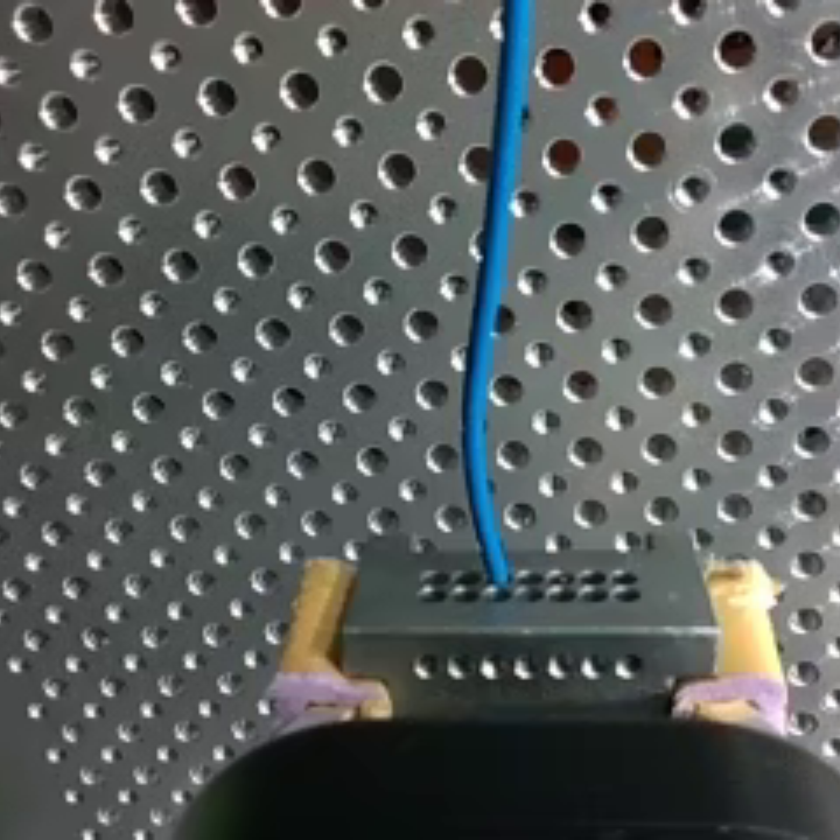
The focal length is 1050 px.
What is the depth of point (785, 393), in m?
0.273
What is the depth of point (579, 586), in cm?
11.5
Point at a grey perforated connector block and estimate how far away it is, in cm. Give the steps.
Pixel: (572, 642)
Edges: (344, 628), (715, 628)
Size in pixels = 715 - 344 = 371 px
Actual size ≈ 3.9 cm
Depth = focal length × actual size / size in pixels = 1050 × 3.9 / 371 = 11.0 cm
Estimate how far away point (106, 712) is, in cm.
35.1
